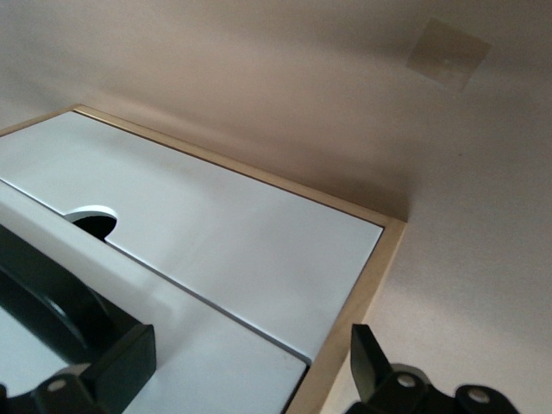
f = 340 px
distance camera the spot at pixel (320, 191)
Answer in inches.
9.2 inches
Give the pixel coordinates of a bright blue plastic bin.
No bright blue plastic bin visible
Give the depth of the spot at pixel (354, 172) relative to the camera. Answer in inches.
8.3 inches
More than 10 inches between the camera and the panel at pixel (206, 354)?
No
